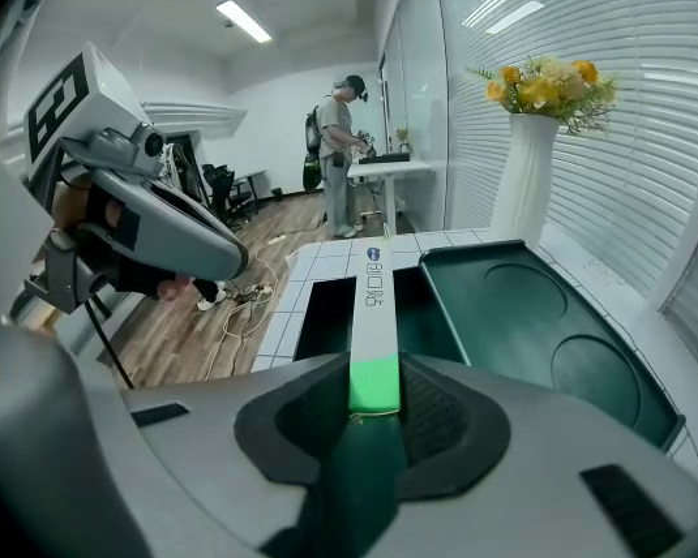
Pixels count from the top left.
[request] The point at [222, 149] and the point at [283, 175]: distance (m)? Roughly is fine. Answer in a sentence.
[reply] The direct distance between the point at [222, 149] and the point at [283, 175] works out to 1.4 metres.
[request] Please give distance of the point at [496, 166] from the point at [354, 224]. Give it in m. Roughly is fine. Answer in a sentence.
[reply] The straight-line distance between the point at [496, 166] and the point at [354, 224] is 1.8 metres.
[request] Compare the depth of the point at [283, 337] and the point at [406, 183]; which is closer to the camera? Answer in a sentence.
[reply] For the point at [283, 337] versus the point at [406, 183], closer to the camera is the point at [283, 337].
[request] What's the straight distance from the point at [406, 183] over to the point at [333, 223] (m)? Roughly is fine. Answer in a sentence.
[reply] The vector from the point at [406, 183] to the point at [333, 223] has a length of 1.0 metres.
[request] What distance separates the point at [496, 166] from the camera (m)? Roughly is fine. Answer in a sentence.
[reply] Looking through the camera, the point at [496, 166] is about 0.5 metres away.
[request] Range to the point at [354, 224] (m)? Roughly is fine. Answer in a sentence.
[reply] The image puts the point at [354, 224] at a depth of 2.3 metres.
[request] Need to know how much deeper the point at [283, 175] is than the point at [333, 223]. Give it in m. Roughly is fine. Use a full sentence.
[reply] The distance from the camera to the point at [283, 175] minus the distance to the point at [333, 223] comes out to 1.5 metres.
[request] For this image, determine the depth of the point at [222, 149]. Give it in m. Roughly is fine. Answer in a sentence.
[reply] From the lens, the point at [222, 149] is about 3.2 metres away.
